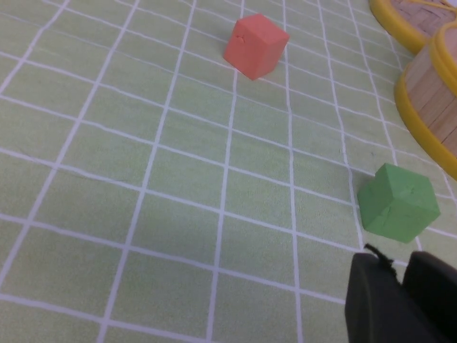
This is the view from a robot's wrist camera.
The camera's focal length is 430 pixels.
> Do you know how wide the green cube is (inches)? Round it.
Approximately 2 in
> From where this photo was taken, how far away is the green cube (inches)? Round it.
Approximately 11 in
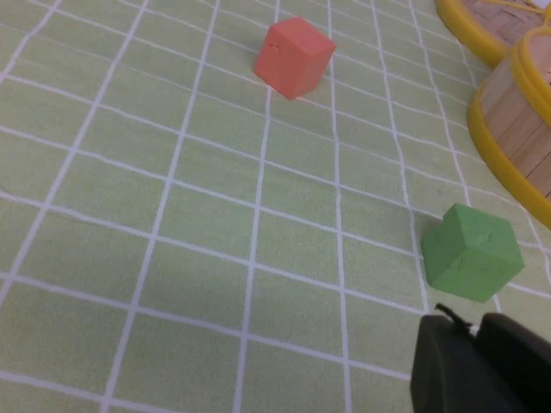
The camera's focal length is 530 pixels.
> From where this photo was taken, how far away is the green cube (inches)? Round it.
Approximately 11 in
